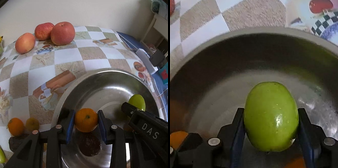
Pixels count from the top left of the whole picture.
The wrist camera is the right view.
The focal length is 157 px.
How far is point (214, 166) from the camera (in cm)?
6.3
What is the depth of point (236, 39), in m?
0.134
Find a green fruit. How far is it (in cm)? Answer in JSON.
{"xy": [271, 116], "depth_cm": 9.3}
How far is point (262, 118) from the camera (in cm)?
9.4
